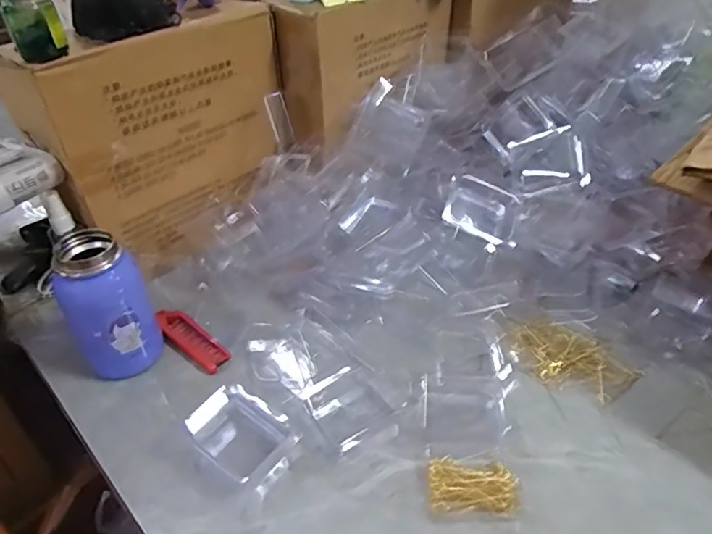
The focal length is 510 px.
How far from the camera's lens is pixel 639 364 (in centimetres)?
52.4

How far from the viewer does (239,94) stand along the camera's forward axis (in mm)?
640

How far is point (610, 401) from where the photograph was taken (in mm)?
492

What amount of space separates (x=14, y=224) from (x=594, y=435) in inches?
29.78

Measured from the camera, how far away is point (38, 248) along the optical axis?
2.307 ft

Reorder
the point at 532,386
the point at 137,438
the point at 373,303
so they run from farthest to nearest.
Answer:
the point at 373,303 > the point at 532,386 > the point at 137,438

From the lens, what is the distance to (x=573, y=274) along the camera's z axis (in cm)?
59.5

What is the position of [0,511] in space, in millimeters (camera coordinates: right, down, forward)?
(-491, 336, 715)

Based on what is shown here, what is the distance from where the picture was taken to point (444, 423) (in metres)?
0.47

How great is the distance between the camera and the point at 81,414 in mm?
496

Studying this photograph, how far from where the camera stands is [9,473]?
0.70 metres

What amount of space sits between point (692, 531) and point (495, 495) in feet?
0.49

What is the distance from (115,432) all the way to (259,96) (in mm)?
428

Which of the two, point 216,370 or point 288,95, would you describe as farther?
point 288,95

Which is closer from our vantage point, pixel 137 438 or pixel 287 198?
pixel 137 438

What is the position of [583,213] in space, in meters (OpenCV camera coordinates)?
(0.293, -0.069, 0.663)

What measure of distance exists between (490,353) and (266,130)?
16.12 inches

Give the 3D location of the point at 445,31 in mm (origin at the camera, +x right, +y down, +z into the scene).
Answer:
(136, -358, 776)

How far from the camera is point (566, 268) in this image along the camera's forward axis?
598mm

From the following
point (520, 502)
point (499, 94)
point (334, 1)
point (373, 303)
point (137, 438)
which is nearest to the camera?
point (520, 502)

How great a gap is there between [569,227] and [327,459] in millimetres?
426

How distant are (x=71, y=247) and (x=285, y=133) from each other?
1.006 feet

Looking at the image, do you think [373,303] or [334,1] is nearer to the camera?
[373,303]
